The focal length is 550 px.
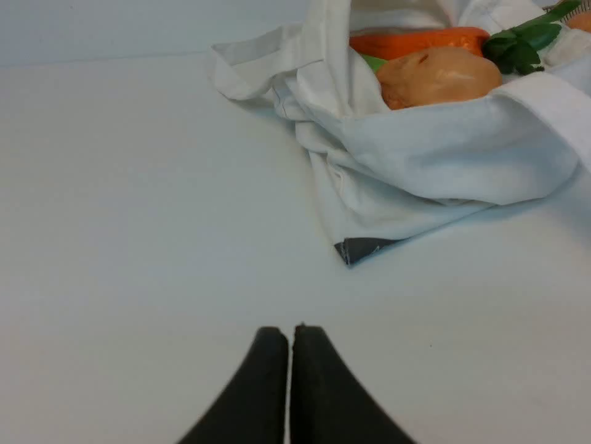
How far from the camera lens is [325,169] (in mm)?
360

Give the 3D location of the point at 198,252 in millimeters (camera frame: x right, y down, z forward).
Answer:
(-57, 18, 327)

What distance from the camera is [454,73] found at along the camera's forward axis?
0.31 metres

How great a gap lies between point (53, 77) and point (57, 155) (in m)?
0.13

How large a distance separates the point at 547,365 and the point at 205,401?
0.533 ft

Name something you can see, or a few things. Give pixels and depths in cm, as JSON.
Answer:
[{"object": "bag", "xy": [435, 147], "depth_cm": 30.8}]

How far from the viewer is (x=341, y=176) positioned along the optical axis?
353 mm

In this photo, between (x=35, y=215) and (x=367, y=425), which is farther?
(x=35, y=215)

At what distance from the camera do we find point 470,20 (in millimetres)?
427

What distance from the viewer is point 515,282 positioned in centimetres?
31.0

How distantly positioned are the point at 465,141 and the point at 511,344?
0.11 m

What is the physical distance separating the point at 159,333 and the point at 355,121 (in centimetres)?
15.4

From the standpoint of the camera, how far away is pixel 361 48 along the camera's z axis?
43.5 cm

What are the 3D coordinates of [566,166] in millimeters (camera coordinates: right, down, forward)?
(168, -34, 353)

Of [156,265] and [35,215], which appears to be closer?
[156,265]

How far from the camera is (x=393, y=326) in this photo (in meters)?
0.29

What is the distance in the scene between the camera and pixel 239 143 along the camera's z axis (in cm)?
41.6

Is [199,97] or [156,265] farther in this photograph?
[199,97]
